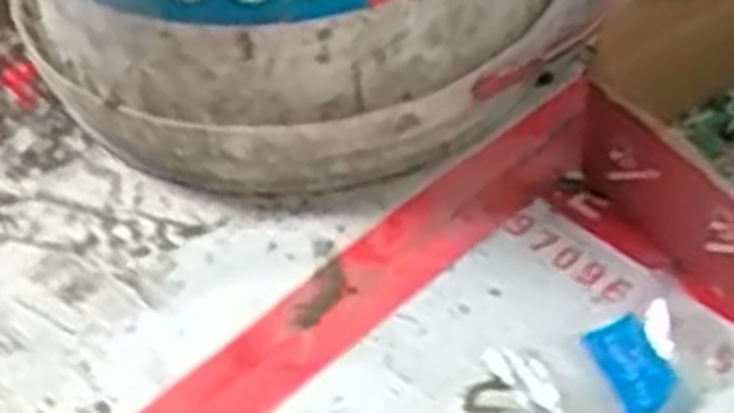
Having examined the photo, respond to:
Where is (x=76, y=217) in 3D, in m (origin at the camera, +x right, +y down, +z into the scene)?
(-0.150, 0.006, 0.672)

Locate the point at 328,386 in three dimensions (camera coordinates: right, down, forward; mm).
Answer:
(-17, 81, 583)

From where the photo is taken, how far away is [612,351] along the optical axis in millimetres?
570

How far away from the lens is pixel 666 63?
2.120 feet

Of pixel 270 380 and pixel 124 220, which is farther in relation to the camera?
pixel 124 220

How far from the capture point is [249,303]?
623 millimetres

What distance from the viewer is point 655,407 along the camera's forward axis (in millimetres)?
557

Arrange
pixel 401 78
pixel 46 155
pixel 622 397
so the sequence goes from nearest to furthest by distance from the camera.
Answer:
pixel 622 397 < pixel 401 78 < pixel 46 155

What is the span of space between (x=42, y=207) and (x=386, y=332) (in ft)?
0.667

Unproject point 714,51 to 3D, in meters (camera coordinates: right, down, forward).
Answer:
(0.180, -0.081, 0.665)

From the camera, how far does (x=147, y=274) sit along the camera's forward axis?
2.085 ft

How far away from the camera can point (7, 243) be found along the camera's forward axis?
0.664 m

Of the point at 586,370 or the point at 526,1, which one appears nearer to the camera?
the point at 586,370

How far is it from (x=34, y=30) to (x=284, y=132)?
6.62 inches

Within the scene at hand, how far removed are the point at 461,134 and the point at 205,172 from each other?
0.437 feet

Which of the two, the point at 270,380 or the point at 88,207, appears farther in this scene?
the point at 88,207

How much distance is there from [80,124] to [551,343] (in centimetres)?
30.0

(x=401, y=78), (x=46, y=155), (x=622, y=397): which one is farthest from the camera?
(x=46, y=155)

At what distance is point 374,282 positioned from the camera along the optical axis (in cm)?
62.1

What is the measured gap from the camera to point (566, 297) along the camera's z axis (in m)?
0.607

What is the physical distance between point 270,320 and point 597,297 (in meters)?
0.154

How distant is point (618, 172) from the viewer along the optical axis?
0.621m

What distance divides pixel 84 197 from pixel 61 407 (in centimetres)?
13.5
